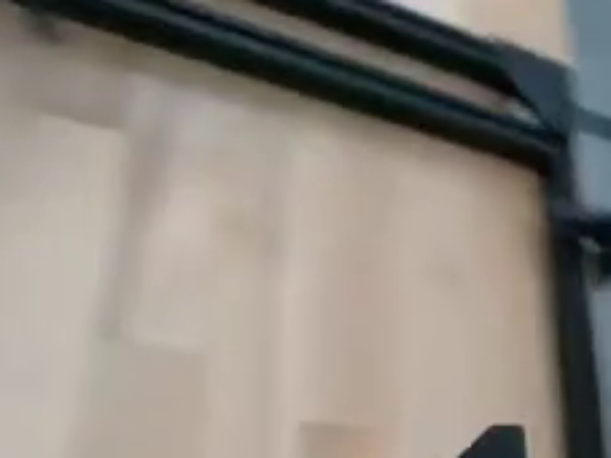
<question>please estimate depth for the spot at (485, 359)
In cm, please.</question>
<answer>45.7</answer>
<question>please estimate depth for the spot at (523, 397)
In cm, please.</question>
<answer>45.4</answer>
<question>please estimate depth for the spot at (550, 295)
In cm, please.</question>
<answer>49.7</answer>
<question>please estimate depth for the spot at (14, 111)
In cm, please.</question>
<answer>44.4</answer>
